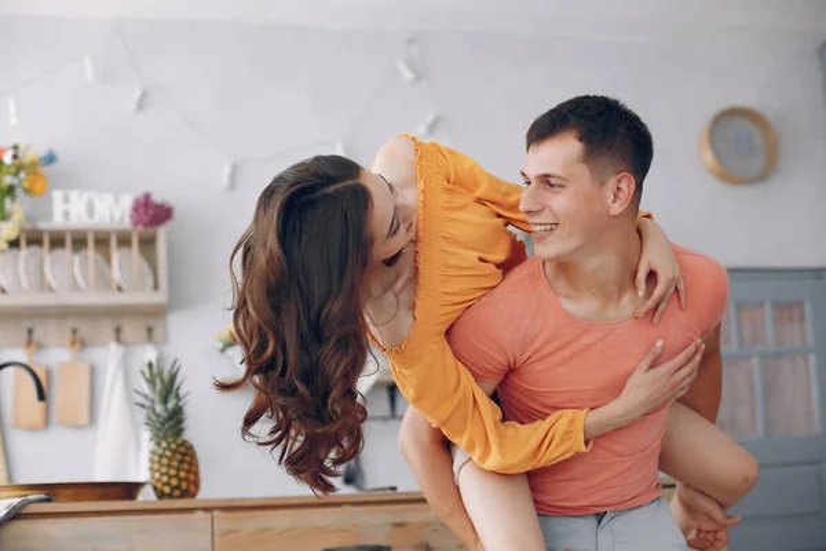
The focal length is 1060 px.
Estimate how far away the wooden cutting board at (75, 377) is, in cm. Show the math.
Opposite edges: (72, 328), (72, 427)
True size ≈ 40.4 cm
Size in pixels = 427 - 328 = 99 px
Distance = focal length · true size / size in pixels = 1060 · 40.4 / 99 = 432.6 cm
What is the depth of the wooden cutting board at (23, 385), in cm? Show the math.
Opposite edges: (34, 342), (32, 430)
True size ≈ 35.6 cm
Size in pixels = √((34 - 32)² + (430 - 342)²) = 88 px
Distance = focal length · true size / size in pixels = 1060 · 35.6 / 88 = 428.8 cm
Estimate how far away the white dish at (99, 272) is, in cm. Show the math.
Opposite edges: (85, 248), (85, 290)
True size ≈ 17.0 cm
Size in pixels = 290 - 248 = 42 px
Distance = focal length · true size / size in pixels = 1060 · 17.0 / 42 = 429.0 cm
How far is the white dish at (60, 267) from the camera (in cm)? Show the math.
Opposite edges: (57, 247), (62, 292)
True size ≈ 17.8 cm
Size in pixels = √((62 - 57)² + (292 - 247)²) = 45 px
Distance = focal length · true size / size in pixels = 1060 · 17.8 / 45 = 419.3 cm
